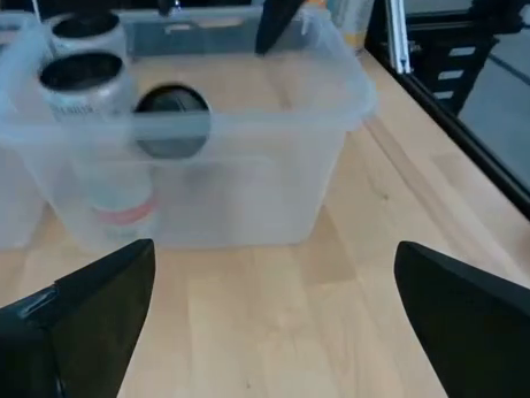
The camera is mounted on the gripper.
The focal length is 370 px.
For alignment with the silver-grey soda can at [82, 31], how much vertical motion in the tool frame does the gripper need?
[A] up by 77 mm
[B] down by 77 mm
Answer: [A] up by 77 mm
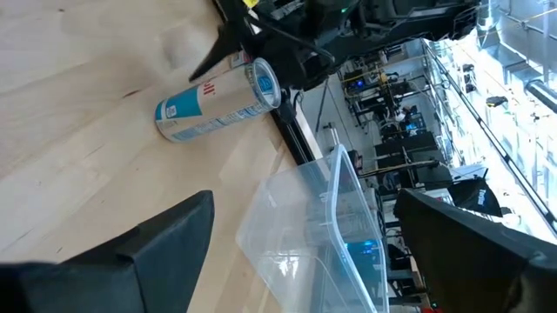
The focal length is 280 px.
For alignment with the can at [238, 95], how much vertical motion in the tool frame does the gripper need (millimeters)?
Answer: Up by 15 mm.
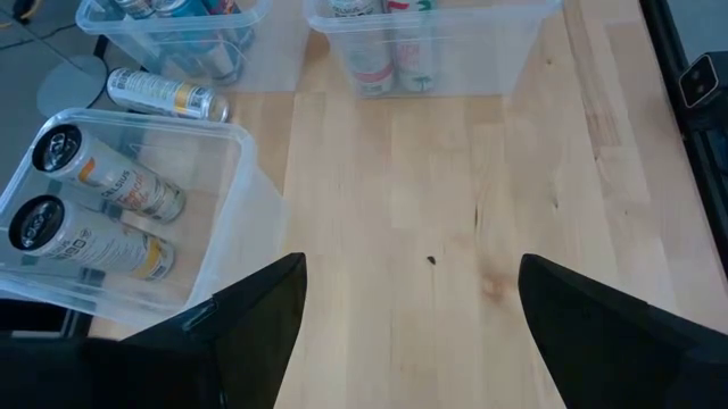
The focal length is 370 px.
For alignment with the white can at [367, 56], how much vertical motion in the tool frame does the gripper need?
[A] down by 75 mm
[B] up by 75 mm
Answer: [B] up by 75 mm
